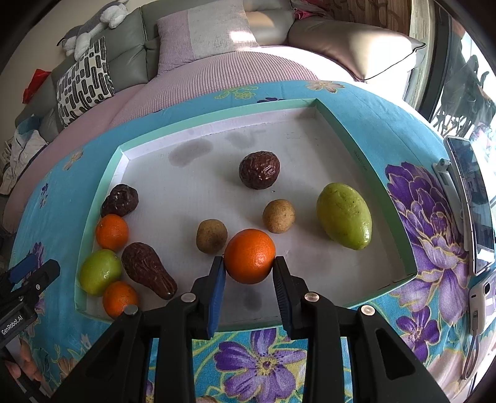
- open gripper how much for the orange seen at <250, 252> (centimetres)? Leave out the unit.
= 3.0
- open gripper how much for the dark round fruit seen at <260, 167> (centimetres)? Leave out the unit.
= 3.5
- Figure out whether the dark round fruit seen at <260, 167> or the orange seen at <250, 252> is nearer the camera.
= orange
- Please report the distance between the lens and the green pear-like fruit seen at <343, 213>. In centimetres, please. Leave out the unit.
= 11.6
